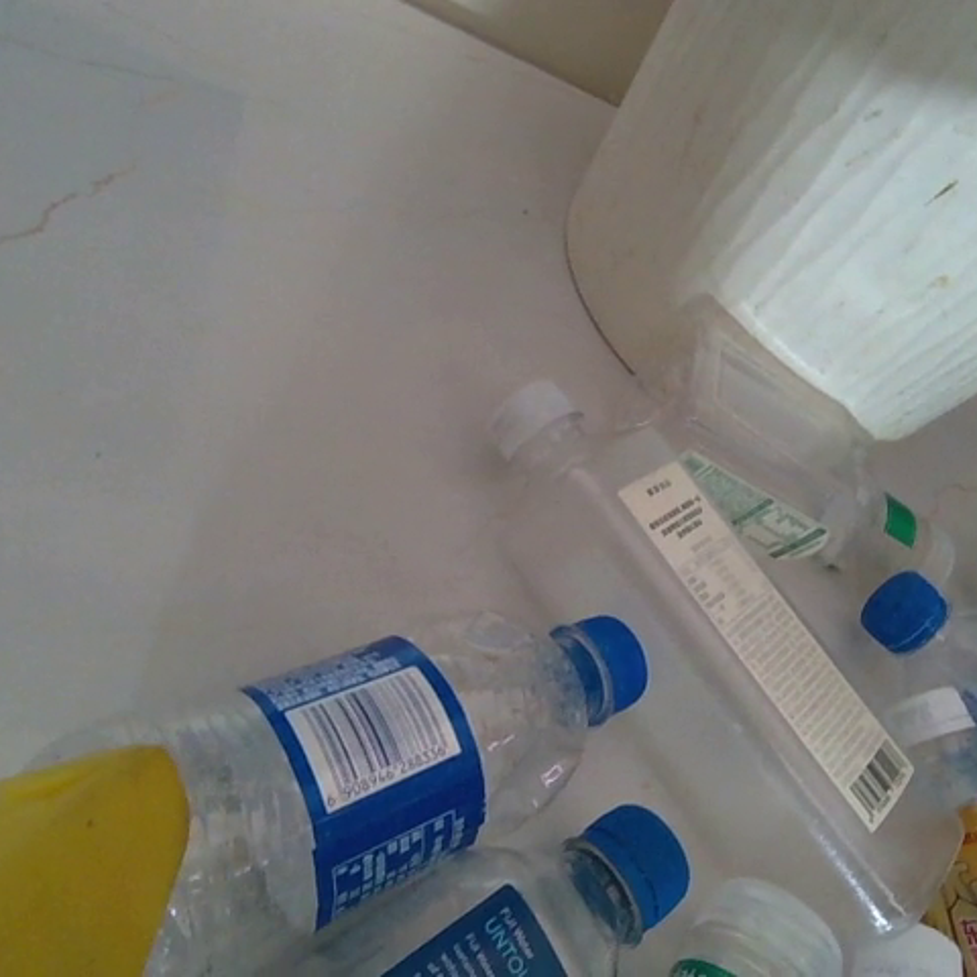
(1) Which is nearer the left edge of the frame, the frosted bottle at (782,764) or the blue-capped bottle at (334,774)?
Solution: the blue-capped bottle
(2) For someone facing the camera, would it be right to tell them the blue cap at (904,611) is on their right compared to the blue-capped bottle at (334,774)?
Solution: no
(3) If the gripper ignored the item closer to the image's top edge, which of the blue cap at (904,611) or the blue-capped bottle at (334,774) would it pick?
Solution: the blue-capped bottle
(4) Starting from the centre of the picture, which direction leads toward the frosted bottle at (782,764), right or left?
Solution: right
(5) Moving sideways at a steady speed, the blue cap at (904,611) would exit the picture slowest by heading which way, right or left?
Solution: left
